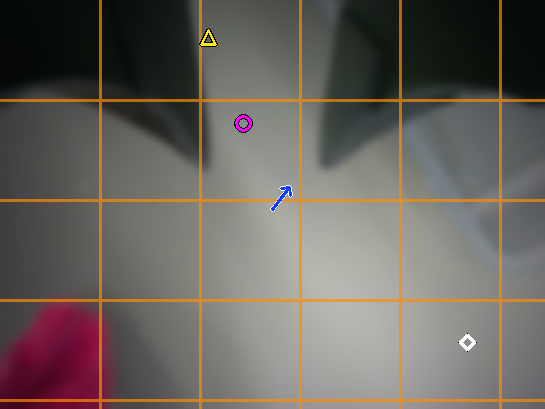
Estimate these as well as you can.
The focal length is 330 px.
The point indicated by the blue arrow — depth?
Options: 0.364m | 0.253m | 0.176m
0.364m
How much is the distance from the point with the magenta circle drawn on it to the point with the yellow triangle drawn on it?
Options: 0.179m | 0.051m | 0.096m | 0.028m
0.096m
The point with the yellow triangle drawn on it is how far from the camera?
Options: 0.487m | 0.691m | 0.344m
0.344m
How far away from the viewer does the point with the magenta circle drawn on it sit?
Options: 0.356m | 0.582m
0.356m
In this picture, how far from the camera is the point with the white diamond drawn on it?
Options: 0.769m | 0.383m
0.383m
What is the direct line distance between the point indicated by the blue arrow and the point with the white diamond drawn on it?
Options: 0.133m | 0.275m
0.275m
